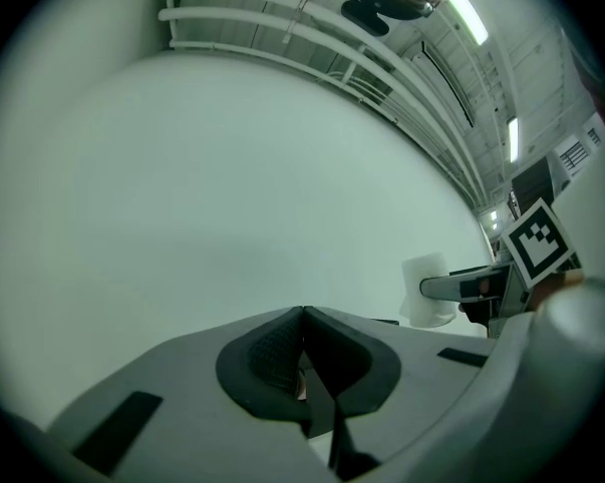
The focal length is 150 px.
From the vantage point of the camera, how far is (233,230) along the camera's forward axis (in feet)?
0.775

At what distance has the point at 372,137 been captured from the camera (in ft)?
2.322

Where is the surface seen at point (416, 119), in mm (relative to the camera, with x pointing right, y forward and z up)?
(1259, 1127, 1319)

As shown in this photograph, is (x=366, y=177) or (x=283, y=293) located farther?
(x=366, y=177)

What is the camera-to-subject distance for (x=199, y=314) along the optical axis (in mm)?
175

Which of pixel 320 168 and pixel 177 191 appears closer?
pixel 177 191

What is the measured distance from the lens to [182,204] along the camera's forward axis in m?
0.212

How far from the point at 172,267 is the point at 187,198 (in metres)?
0.118

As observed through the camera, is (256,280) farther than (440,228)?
No

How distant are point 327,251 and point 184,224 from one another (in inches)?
10.24

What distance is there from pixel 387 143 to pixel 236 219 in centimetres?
104.4

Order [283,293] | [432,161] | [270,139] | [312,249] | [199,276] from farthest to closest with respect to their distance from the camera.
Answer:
[432,161]
[270,139]
[312,249]
[283,293]
[199,276]

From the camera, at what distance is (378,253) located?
36.3cm

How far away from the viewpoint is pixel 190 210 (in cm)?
21.5

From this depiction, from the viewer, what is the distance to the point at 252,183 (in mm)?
282

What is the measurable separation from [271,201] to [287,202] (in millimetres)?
34

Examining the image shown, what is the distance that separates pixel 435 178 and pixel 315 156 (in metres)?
1.514

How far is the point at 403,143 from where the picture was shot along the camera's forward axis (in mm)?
1050

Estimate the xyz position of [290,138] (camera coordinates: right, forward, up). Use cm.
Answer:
(-3.5, 38.8, 30.1)

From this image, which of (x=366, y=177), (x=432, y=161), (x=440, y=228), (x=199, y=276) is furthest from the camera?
(x=432, y=161)

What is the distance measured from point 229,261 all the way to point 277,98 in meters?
0.674

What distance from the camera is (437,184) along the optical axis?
105.9cm

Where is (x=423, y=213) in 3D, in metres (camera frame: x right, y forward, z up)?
(0.591, 0.615, 0.129)
